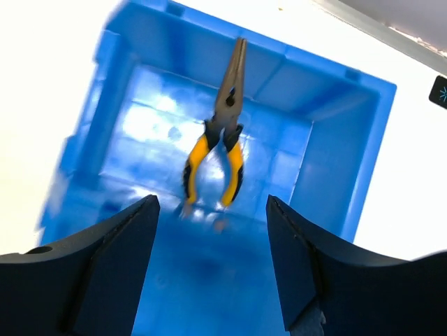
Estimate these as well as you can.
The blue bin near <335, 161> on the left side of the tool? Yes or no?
no
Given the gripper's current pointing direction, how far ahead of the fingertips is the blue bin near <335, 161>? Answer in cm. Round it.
8 cm
